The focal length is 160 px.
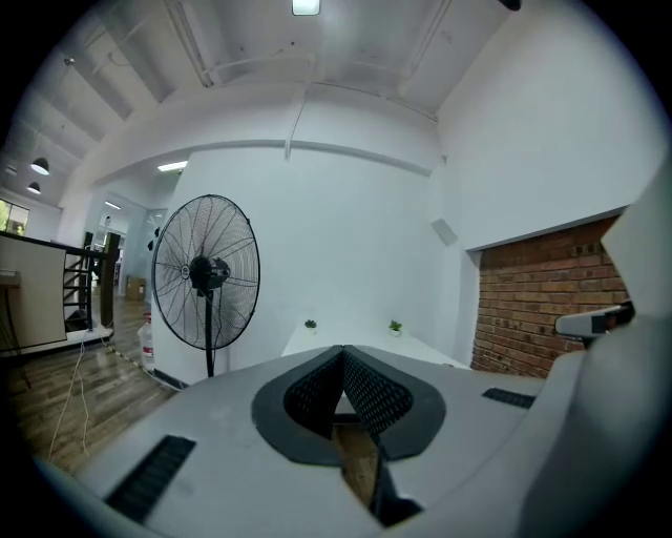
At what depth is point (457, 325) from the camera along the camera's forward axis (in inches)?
36.44

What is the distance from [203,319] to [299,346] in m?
0.540

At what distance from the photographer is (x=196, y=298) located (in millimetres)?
664

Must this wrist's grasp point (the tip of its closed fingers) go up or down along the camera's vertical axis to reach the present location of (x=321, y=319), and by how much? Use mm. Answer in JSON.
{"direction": "down", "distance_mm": 264}

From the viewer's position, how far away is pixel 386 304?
1.030 metres

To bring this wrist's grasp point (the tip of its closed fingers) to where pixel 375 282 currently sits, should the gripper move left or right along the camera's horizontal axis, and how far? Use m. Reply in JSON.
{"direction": "right", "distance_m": 0.231}

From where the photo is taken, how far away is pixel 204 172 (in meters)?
0.918

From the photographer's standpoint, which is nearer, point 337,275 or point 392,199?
point 337,275

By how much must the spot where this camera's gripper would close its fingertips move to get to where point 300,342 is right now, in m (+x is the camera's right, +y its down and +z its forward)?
(-0.197, 0.303, 0.617)

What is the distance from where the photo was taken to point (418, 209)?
1.132 meters

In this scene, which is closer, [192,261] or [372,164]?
[192,261]

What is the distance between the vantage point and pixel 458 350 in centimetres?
91.0

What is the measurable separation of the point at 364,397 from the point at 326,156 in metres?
1.367

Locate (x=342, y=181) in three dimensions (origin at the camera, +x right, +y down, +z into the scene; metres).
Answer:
(0.025, -0.640, 1.061)

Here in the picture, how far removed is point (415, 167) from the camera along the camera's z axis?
1.117 metres

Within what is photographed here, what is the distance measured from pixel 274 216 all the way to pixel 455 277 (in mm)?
1335

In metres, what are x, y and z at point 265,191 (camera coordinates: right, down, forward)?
(-0.516, -0.542, 0.981)

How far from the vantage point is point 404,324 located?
1034 millimetres

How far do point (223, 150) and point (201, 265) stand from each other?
3.498 ft

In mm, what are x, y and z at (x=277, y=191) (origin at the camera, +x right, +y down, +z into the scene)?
(-426, -539, 993)

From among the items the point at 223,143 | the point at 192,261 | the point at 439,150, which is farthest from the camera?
the point at 439,150

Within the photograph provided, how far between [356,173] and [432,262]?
0.879 meters

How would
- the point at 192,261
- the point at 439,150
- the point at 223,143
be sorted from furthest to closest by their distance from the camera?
1. the point at 439,150
2. the point at 223,143
3. the point at 192,261

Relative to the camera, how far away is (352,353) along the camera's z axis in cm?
9.6

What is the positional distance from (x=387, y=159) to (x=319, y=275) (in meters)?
1.057

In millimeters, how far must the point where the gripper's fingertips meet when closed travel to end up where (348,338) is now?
825

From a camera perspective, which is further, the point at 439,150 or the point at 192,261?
the point at 439,150
